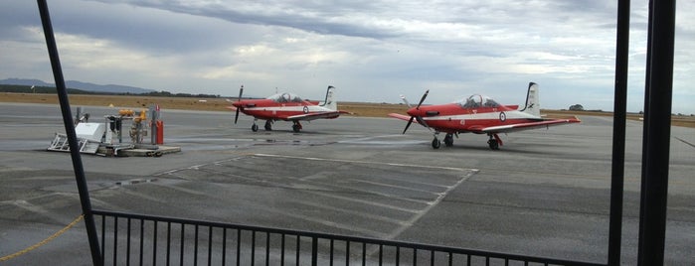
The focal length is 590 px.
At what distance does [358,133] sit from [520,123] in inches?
431

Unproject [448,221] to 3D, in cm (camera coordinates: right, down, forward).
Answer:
(161, 141, 927)

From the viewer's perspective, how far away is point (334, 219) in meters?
9.27

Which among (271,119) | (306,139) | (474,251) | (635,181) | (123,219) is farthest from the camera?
(271,119)

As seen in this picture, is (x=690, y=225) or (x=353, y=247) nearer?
(x=353, y=247)

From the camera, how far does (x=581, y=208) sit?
10812 millimetres

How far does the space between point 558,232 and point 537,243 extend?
0.93 m

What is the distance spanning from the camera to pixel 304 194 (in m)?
11.7

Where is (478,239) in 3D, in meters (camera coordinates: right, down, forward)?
(1.81, 1.48, 8.10)

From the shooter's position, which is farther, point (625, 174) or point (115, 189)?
point (625, 174)

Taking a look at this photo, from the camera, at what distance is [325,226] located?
874 centimetres

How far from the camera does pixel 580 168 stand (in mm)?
18000

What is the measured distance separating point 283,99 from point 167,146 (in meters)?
13.4

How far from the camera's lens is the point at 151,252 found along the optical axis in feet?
23.2

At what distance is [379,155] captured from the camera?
797 inches

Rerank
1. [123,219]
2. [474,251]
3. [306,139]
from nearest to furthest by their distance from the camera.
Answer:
1. [474,251]
2. [123,219]
3. [306,139]

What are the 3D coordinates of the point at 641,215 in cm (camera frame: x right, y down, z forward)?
(148, 42, 295)

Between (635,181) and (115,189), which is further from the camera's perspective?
(635,181)

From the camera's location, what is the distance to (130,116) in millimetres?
18750

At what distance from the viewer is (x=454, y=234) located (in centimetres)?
836

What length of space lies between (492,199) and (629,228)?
2924mm

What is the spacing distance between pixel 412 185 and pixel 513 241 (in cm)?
538

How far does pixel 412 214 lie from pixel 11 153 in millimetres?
13790
